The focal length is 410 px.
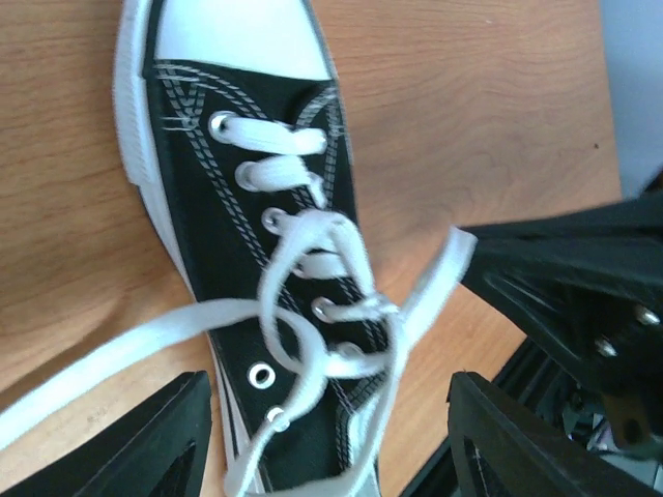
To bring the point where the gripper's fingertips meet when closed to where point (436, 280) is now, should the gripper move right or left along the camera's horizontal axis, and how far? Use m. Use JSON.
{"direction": "right", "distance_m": 0.036}

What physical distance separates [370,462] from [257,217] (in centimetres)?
8.6

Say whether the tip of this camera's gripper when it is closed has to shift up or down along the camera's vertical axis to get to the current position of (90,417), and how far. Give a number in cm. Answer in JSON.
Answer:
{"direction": "down", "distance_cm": 2.2}

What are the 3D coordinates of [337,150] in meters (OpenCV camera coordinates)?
(0.004, -0.041, 0.166)

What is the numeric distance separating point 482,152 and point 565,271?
186 millimetres

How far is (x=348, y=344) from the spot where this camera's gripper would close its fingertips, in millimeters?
42

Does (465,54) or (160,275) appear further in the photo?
(465,54)

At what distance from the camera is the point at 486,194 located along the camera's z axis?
11.84 inches

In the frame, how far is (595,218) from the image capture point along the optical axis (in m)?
0.140

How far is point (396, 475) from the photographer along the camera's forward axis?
9.38 inches

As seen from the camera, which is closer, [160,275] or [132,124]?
[132,124]

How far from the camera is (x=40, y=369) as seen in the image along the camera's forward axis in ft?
0.417

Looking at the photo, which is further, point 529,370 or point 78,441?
point 529,370

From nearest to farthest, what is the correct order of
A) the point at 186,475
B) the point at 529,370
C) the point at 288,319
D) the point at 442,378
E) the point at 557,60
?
the point at 186,475, the point at 288,319, the point at 442,378, the point at 529,370, the point at 557,60

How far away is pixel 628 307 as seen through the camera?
0.440ft

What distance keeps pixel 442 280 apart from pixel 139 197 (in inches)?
4.33

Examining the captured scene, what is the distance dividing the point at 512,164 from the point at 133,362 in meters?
0.307

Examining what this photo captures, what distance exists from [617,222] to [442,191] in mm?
134

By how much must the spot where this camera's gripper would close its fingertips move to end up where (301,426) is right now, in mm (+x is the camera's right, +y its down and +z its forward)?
(-10, 30, 52)

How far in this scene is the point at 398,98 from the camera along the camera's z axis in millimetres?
236

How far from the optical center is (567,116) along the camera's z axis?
0.400 metres

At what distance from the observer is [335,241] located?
0.419 feet

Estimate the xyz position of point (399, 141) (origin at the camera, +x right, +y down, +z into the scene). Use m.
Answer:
(0.042, -0.064, 0.237)

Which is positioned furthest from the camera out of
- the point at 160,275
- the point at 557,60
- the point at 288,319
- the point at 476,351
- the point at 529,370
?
the point at 557,60

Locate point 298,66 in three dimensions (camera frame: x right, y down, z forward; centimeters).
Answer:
(-1.0, -6.6, 14.6)

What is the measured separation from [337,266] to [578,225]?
0.283 feet

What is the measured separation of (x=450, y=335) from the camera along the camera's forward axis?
0.272m
